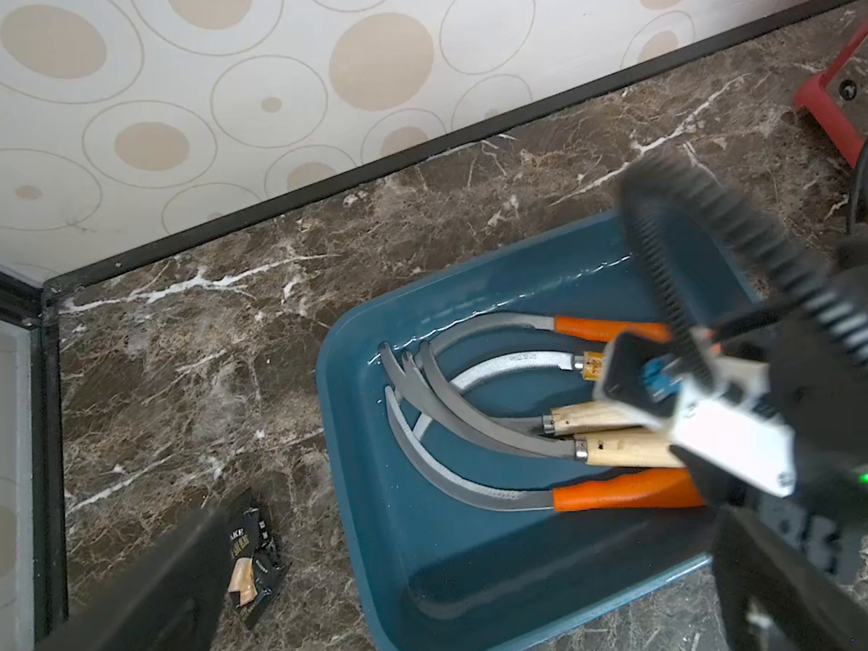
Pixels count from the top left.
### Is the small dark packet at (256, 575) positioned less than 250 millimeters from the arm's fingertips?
no

